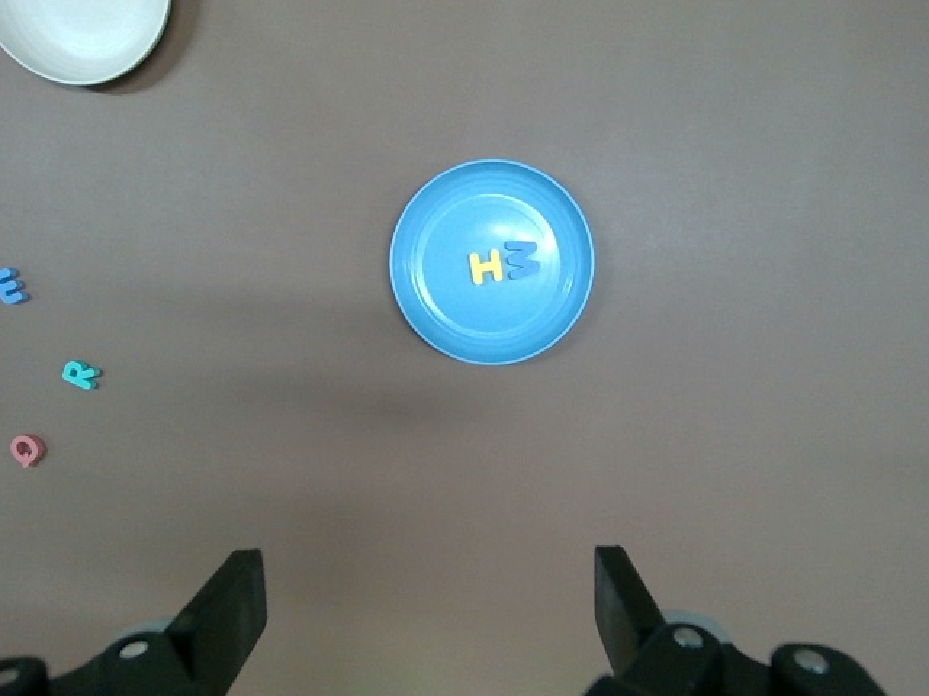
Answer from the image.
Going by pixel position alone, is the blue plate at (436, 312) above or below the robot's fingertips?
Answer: above
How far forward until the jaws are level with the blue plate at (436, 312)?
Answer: approx. 417 mm
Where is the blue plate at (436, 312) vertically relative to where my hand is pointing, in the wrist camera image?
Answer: up: 50 mm
